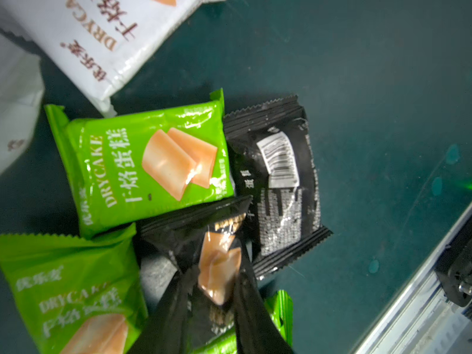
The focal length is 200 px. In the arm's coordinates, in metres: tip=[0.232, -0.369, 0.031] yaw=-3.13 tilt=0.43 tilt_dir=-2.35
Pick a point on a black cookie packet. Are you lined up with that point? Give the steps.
Black cookie packet: pixel (220, 263)
Where the gripper would land: (213, 284)
Error right in the image ≈ 0.000 m
Error up in the image ≈ 0.015 m
Image right, in the arm's axes = (cos(yaw), sin(yaw)) = (cos(-3.13), sin(-3.13)) = (-1.000, -0.012)
Image up, in the arm's axes = (-sin(yaw), cos(yaw)) = (0.012, -1.000)
Move = error right * image right + error up * image up = 0.000 * (-1.000, -0.012) + 0.015 * (0.012, -1.000) = (0.000, -0.015) m
New position = tip + move = (0.232, -0.369) + (0.000, -0.015) = (0.232, -0.384) m
Distance to move = sqrt(0.000^2 + (-0.015)^2) = 0.015 m
Lined up (within 0.02 m)? 0.015 < 0.02, so yes
